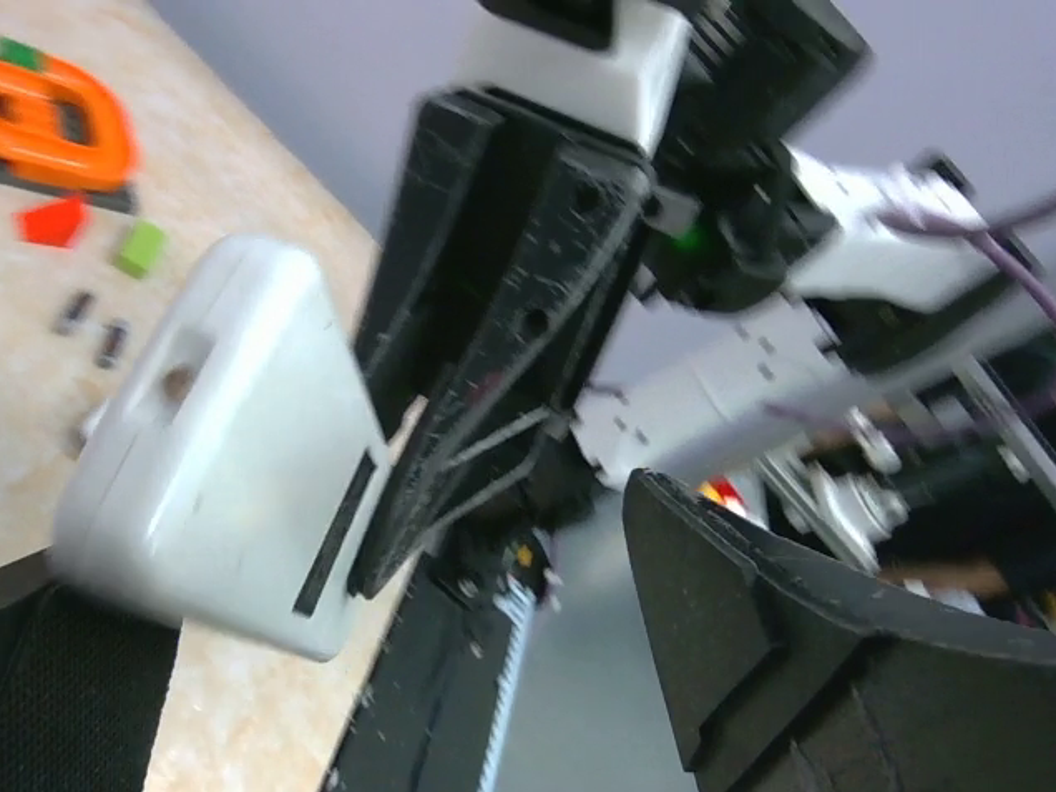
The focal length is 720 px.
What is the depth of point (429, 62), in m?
0.772
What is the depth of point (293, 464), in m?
0.115
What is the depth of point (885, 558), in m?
1.535
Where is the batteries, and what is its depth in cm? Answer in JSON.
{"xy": [110, 344], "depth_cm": 50.2}
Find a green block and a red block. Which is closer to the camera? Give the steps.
Green block: pixel (141, 248), depth ≈ 55.8 cm
Red block: pixel (53, 221), depth ≈ 50.7 cm
Compare the depths: 50.7 < 55.8
Closer to the camera: red block
